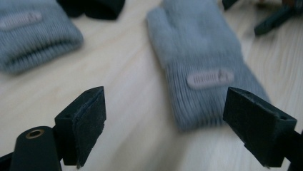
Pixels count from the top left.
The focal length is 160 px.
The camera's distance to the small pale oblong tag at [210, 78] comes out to 147 mm.
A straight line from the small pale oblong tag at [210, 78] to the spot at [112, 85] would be 98 mm long.
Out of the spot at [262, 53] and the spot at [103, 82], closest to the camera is the spot at [103, 82].
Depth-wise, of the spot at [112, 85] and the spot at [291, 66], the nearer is the spot at [112, 85].
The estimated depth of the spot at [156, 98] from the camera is 157 mm.
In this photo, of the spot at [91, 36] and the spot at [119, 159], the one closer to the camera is the spot at [119, 159].
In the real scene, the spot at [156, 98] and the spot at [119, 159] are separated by 65 mm, point to point.
